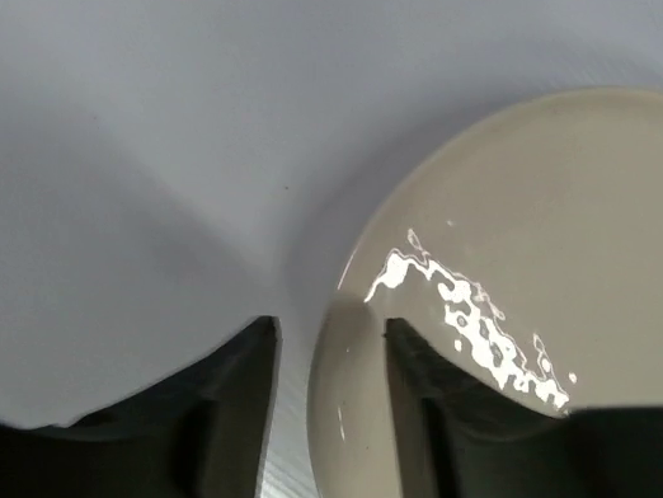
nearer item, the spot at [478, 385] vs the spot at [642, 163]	spot at [478, 385]
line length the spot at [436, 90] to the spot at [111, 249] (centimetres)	13.1
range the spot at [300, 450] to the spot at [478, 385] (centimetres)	11.4
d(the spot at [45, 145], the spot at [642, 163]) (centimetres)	21.6
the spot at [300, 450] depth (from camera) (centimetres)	18.5
